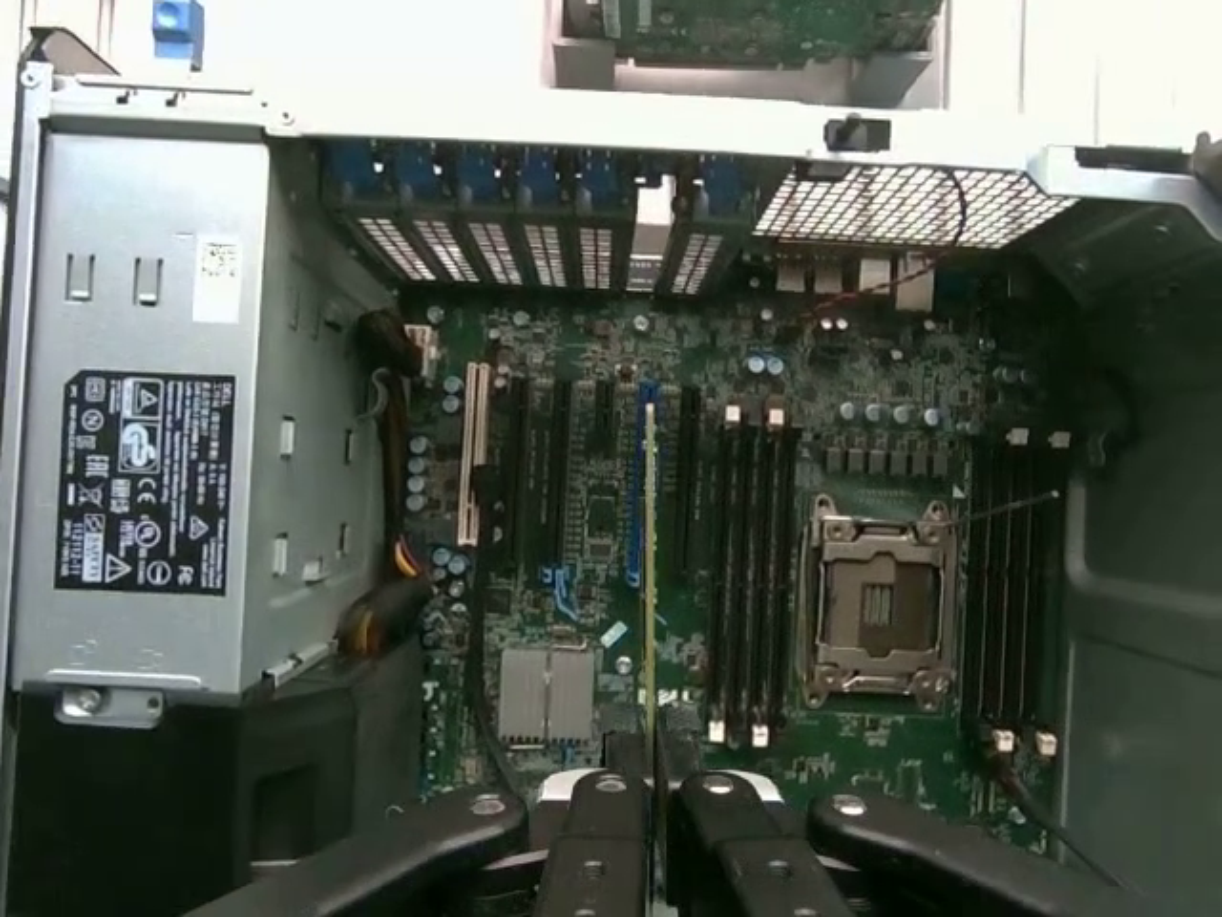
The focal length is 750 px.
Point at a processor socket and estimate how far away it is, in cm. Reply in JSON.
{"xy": [875, 577], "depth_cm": 36.3}
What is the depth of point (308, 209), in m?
0.251
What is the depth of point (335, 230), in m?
0.275
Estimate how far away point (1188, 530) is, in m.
0.295
